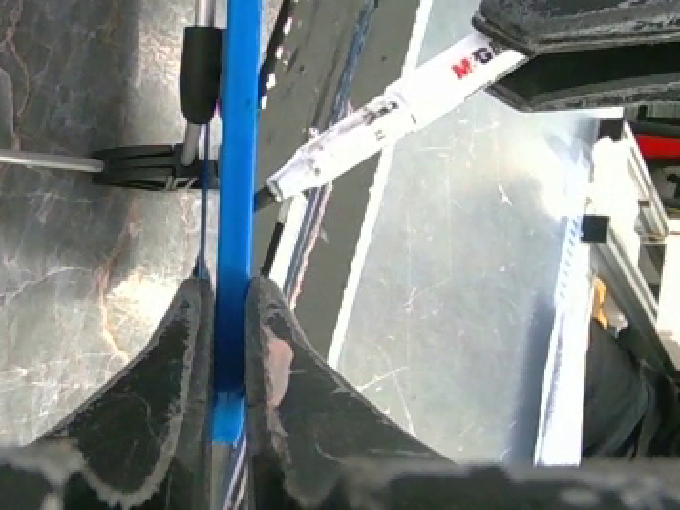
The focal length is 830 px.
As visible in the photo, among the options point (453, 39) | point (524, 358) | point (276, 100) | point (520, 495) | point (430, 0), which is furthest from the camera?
point (524, 358)

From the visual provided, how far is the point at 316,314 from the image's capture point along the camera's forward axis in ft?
1.49

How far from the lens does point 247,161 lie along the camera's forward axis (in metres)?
0.14

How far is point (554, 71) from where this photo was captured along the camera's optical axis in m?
0.16

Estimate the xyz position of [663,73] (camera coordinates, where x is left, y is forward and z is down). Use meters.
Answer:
(-0.057, 0.152, -0.033)

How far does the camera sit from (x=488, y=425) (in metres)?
0.68

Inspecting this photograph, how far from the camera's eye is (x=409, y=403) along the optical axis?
21.97 inches

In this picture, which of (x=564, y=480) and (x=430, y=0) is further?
(x=430, y=0)

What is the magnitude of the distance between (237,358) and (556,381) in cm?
71.1

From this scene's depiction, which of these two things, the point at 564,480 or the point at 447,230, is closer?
the point at 564,480

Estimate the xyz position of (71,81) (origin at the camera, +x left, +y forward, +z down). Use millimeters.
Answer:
(104, 305, -67)

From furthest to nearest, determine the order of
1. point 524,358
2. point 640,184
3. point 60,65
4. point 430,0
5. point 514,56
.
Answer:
point 640,184 → point 524,358 → point 430,0 → point 60,65 → point 514,56

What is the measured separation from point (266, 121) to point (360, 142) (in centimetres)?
27.2

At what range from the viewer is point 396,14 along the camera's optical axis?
1.701 ft

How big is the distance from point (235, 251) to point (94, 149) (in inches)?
7.91

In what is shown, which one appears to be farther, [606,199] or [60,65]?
[606,199]

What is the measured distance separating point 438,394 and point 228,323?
1.609ft

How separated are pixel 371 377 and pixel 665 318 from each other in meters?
0.68

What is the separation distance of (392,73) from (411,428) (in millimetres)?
232

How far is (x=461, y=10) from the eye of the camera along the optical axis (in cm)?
60.3

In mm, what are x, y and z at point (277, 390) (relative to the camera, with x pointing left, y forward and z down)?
(7, 96, 15)

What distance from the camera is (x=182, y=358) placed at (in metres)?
0.10

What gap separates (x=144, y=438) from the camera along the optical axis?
0.08 m
